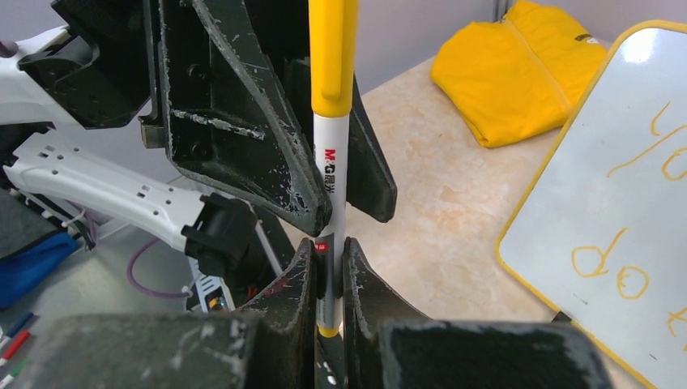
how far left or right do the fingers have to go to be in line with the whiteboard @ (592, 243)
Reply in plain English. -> 9.9 inches to the right, roughly.
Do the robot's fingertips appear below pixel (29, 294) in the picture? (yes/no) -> No.
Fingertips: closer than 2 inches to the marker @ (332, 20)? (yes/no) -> no
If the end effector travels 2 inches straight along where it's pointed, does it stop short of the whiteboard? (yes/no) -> yes
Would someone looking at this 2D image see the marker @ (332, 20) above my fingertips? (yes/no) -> Yes.
